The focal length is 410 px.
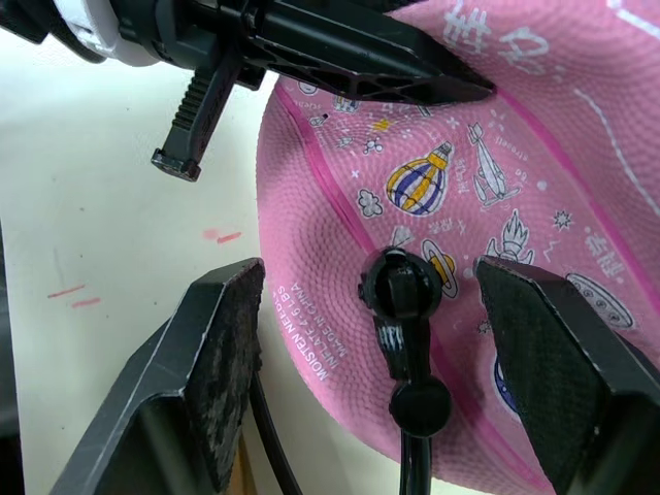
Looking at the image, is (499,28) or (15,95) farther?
(15,95)

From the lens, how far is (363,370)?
0.122m

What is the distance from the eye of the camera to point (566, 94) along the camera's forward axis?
0.299 ft

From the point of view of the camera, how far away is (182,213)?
23.9cm

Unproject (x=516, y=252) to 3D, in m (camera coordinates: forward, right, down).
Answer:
(0.115, 0.053, 0.002)

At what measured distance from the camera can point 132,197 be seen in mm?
244

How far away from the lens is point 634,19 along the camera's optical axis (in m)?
0.074

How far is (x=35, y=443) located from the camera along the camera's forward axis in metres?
0.204

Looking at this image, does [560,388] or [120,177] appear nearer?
[560,388]

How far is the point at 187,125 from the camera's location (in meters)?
0.113

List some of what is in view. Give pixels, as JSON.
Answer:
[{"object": "black needle fitting", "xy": [401, 303]}]

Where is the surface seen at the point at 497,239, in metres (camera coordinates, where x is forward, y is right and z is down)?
(0.119, 0.049, -0.001)

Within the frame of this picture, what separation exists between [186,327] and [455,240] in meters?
0.085

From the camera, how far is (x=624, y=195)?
87 millimetres

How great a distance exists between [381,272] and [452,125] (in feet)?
0.164

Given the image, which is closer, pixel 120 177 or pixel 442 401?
pixel 442 401

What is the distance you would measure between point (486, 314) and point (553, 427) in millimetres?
50

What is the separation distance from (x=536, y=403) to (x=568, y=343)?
1.7cm
